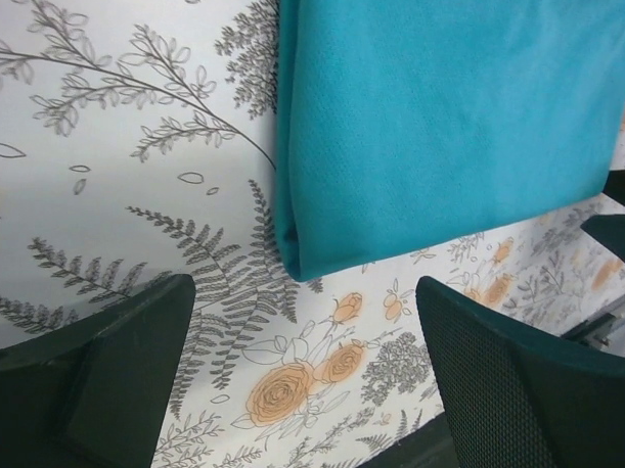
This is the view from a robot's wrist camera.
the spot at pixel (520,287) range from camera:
0.327 m
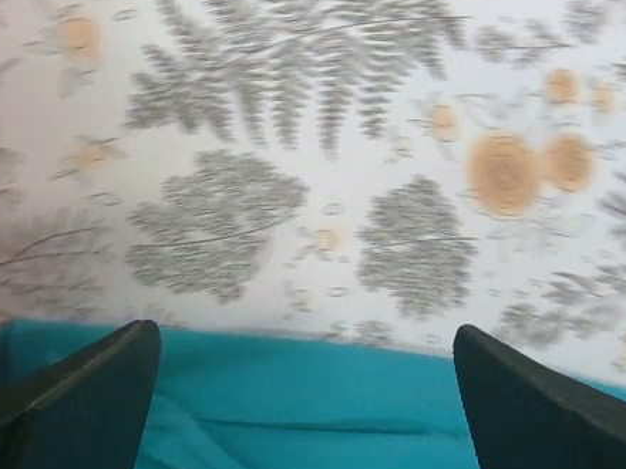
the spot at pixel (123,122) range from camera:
0.210 m
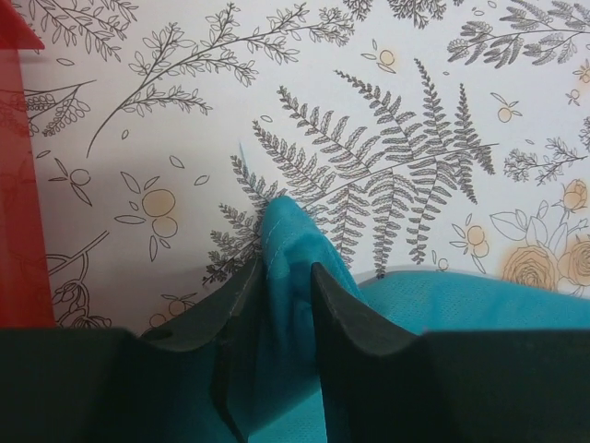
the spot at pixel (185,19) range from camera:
0.148 m
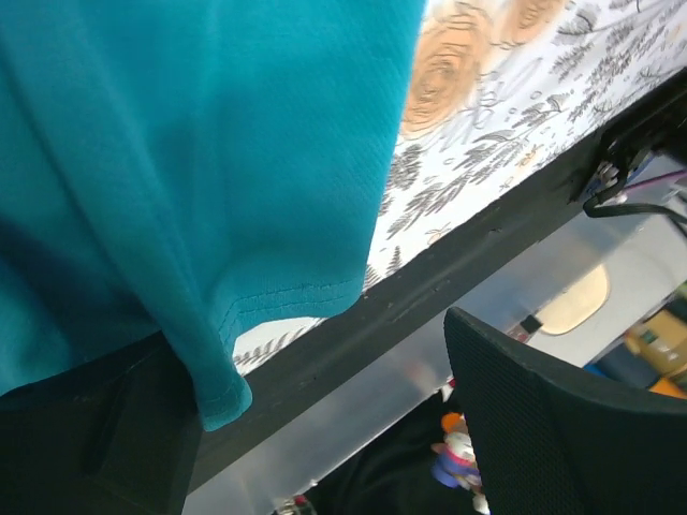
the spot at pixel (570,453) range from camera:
0.068 m
